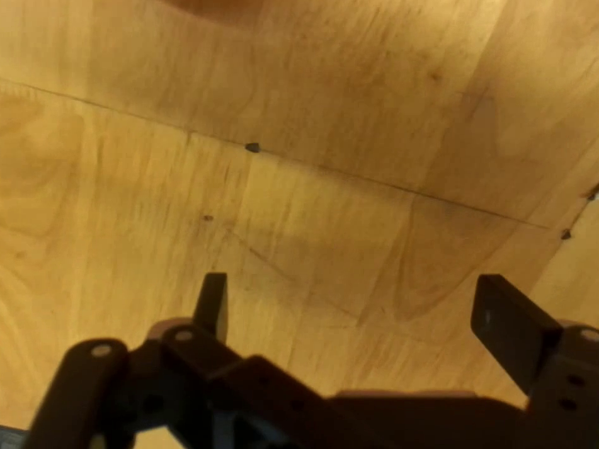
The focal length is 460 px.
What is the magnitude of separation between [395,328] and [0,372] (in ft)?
0.772

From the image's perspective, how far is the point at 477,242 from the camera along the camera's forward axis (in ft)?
0.754

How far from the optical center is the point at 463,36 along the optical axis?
187mm

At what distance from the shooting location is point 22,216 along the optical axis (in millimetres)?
220

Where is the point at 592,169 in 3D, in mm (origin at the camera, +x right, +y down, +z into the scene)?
(128, -24, 214)

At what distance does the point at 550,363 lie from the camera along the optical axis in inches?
3.99

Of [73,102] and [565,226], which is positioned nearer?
[73,102]

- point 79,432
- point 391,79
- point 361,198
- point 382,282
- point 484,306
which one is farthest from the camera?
point 382,282

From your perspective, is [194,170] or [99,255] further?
[99,255]

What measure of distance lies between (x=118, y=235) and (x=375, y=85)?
0.462 ft

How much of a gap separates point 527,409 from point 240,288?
17.0cm

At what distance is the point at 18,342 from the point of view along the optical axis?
0.842 ft

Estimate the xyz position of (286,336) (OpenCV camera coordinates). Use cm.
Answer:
(-0.8, 6.2, 25.6)

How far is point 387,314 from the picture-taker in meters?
0.250

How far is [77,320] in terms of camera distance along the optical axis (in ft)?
0.820

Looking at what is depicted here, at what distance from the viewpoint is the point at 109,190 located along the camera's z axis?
0.703ft

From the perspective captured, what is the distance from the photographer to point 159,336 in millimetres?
113

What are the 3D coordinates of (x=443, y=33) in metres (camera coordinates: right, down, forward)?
(0.056, -0.075, 0.186)

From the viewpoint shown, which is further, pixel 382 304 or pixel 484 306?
pixel 382 304

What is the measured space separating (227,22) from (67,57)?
0.226 feet

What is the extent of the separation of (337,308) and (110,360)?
0.525ft

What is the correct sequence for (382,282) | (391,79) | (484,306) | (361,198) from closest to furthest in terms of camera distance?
1. (484,306)
2. (391,79)
3. (361,198)
4. (382,282)

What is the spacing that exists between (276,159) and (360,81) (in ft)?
0.160
